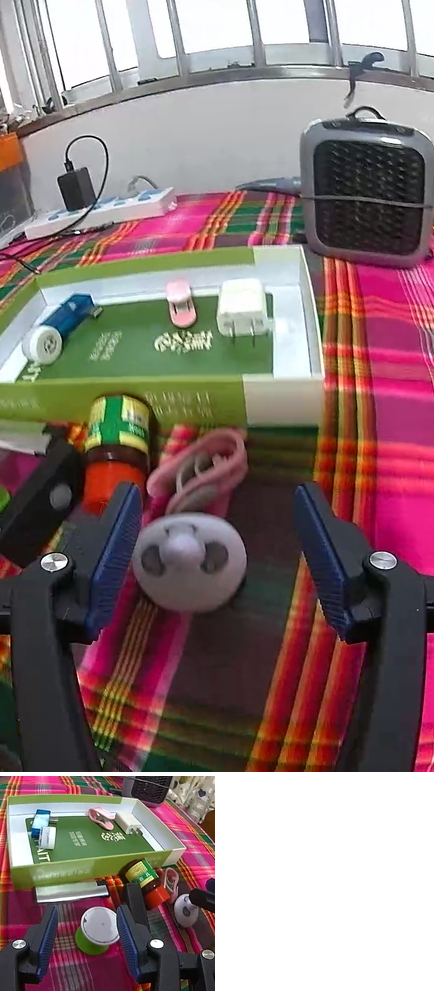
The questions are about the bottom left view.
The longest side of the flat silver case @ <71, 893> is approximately 7.4 cm.
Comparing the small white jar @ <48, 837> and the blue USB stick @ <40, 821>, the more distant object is the blue USB stick.
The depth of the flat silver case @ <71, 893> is 17.5 cm.
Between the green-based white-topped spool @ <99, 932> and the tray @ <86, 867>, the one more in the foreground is the green-based white-topped spool.
